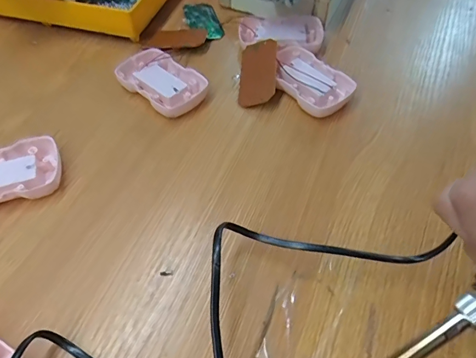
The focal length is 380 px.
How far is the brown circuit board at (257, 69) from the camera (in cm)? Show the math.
Opposite edges: (259, 41), (255, 106)
True size ~ 6.2 cm
Size in pixels = sqrt((259 - 255)**2 + (106 - 41)**2) = 65 px
Depth = focal length * true size / size in pixels = 380 * 6.2 / 65 = 36.2 cm
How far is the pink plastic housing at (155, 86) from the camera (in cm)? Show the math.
Opposite edges: (130, 56), (198, 105)
True size ~ 8.1 cm
Size in pixels = sqrt((198 - 130)**2 + (105 - 56)**2) = 84 px
Depth = focal length * true size / size in pixels = 380 * 8.1 / 84 = 36.6 cm
